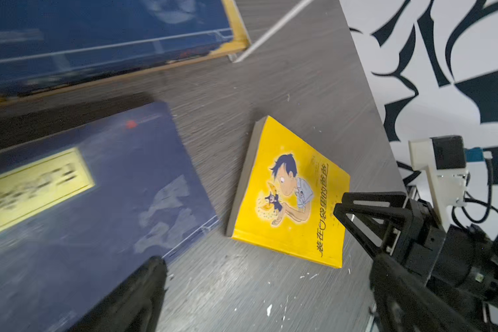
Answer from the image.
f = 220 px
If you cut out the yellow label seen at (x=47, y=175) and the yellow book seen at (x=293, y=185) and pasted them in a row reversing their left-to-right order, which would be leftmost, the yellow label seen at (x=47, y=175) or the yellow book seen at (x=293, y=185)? the yellow book
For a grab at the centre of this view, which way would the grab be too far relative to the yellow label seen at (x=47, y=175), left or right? right
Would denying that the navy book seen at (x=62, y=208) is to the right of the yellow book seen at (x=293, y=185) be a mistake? no
